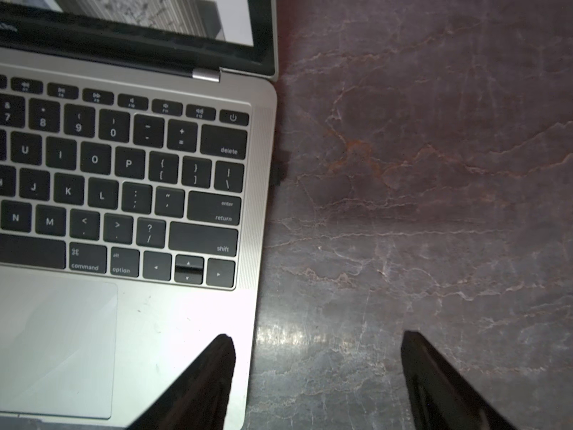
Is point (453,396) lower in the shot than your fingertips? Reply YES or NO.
YES
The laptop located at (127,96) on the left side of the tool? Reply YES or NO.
YES
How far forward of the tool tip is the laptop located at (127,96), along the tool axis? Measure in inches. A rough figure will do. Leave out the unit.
3
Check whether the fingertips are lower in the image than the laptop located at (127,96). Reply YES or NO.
YES
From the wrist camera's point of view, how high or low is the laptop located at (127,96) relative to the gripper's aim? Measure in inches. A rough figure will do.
3 up
